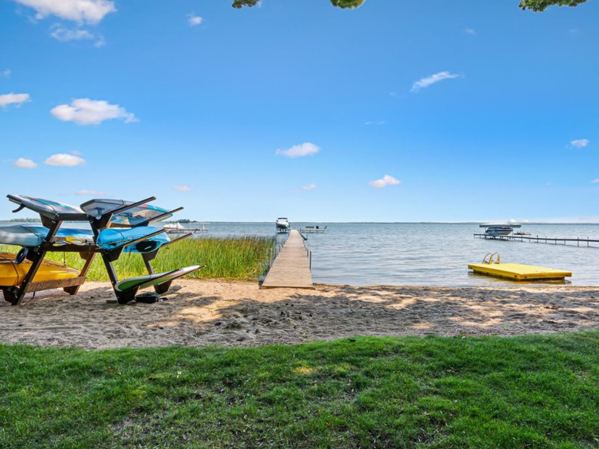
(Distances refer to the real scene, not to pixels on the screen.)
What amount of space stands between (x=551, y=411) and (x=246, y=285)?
7923mm

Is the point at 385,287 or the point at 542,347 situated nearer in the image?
the point at 542,347

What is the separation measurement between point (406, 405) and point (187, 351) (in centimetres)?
231

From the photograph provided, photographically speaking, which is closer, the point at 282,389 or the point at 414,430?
the point at 414,430

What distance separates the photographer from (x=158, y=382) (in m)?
3.49

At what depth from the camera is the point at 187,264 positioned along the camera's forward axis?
12929mm

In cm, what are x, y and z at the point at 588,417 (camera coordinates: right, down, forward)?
(203, 136, 282)

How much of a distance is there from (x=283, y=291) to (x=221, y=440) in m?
6.50

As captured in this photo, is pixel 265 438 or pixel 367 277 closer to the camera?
pixel 265 438

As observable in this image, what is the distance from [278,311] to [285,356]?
289cm

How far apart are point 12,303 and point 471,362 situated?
7809 millimetres

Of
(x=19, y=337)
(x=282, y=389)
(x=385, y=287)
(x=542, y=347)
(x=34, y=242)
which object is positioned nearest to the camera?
(x=282, y=389)

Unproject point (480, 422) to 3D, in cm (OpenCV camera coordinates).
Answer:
(125, 136, 278)

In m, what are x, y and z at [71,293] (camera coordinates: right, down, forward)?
(-4.68, 1.43, 8.57)

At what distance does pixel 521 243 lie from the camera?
44.0m

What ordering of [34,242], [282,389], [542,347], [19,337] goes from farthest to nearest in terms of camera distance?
[34,242], [19,337], [542,347], [282,389]

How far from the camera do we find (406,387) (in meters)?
3.28

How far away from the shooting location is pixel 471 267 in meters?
17.1

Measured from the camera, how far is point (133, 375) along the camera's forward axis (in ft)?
12.0

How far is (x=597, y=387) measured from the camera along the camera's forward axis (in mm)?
3244

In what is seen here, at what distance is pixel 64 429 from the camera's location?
2938 millimetres

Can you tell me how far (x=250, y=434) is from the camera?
2767 mm

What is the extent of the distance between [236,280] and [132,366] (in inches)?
309
